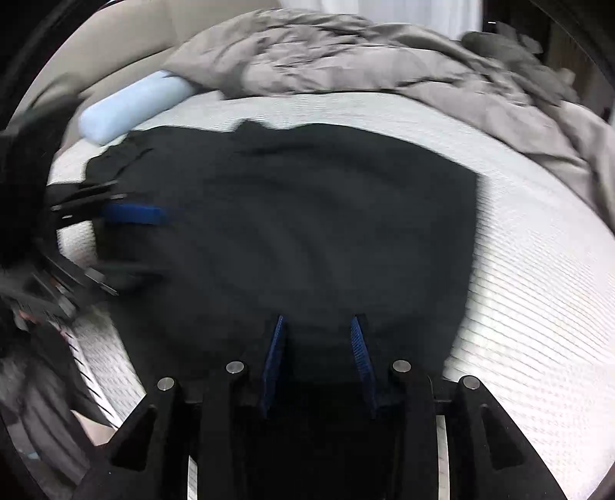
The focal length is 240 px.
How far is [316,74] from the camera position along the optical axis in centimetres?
45.6

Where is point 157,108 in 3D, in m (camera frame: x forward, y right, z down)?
(0.546, -0.548, -0.544)

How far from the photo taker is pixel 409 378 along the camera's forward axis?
7.2 centimetres

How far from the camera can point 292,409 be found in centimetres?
11.9

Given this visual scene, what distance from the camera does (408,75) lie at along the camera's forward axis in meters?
0.412

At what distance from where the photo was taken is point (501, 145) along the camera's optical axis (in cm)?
34.5

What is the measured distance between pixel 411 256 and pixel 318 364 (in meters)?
0.101

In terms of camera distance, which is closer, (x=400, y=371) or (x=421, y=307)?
(x=400, y=371)

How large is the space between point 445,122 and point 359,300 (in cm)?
48.0

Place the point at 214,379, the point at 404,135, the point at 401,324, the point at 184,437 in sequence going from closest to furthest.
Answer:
1. the point at 184,437
2. the point at 214,379
3. the point at 401,324
4. the point at 404,135

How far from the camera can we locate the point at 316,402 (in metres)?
0.121

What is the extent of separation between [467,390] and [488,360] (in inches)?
3.59

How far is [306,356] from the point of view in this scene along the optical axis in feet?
0.446

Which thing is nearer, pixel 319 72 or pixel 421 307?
pixel 421 307

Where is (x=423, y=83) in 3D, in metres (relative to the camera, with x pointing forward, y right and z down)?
(0.412, 0.273, -0.455)

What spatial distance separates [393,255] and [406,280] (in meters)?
0.021

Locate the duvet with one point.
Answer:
(384, 58)

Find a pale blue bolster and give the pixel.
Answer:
(131, 112)

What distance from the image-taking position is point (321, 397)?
12.3cm
